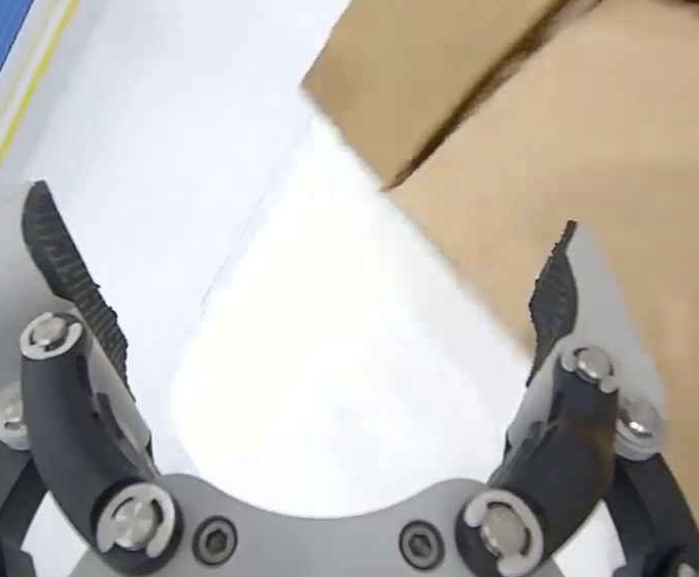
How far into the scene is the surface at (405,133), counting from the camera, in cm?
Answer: 20.7
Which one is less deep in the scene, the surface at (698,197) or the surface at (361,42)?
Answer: surface at (698,197)
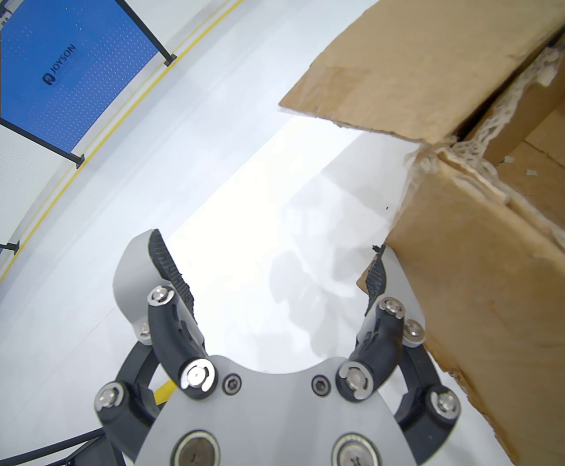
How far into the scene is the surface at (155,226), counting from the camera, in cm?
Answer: 140.6
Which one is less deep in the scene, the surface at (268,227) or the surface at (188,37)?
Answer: surface at (268,227)
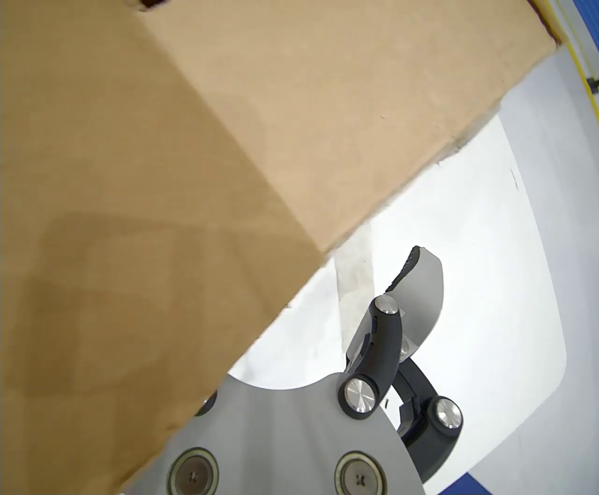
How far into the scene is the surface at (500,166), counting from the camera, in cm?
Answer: 30.0
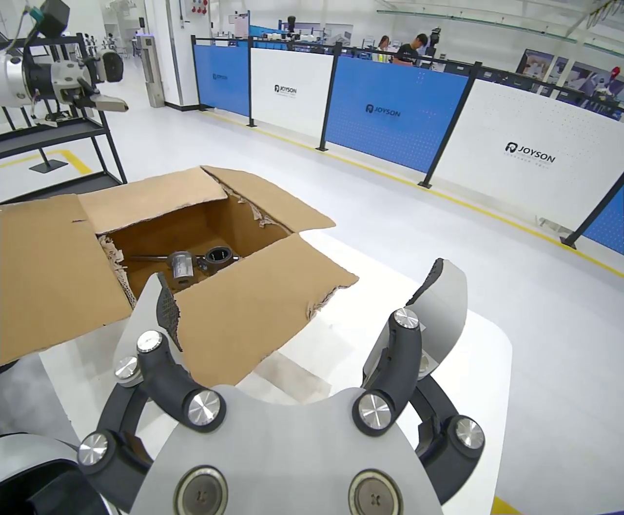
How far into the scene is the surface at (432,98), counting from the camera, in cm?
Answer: 215.1
